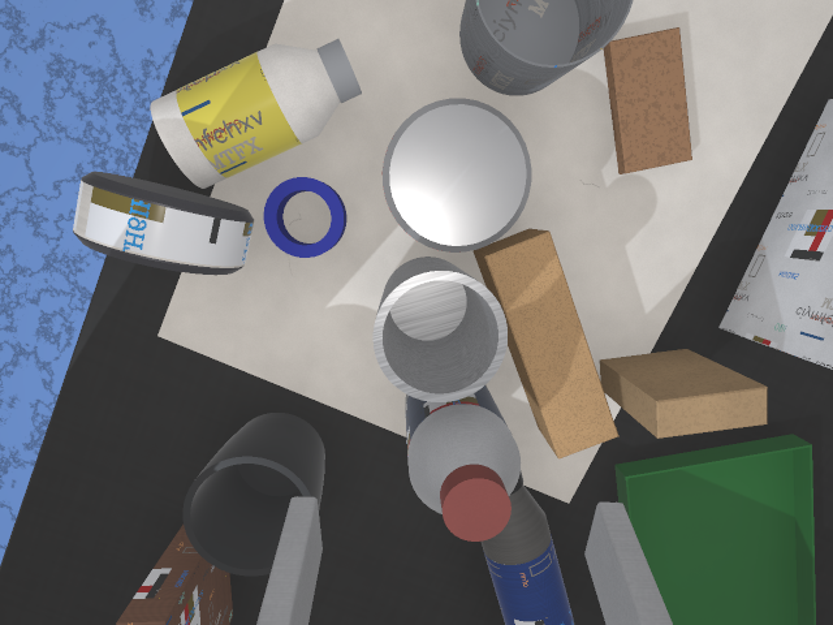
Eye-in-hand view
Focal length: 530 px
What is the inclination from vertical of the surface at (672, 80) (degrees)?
about 90 degrees
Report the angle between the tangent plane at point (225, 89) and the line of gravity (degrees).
about 68 degrees
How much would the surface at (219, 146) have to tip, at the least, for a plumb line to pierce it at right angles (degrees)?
about 33 degrees
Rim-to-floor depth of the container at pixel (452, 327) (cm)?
about 9.7 cm
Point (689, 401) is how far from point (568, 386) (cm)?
about 6.3 cm
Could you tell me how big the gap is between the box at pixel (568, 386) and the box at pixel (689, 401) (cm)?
about 1.0 cm
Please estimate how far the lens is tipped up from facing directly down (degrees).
about 11 degrees
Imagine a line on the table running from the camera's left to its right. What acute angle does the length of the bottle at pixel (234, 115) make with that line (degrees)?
about 24 degrees
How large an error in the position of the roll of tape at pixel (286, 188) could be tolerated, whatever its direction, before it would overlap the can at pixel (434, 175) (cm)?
about 2.6 cm
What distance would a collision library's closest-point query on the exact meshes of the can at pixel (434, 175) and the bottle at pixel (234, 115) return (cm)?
about 2.8 cm
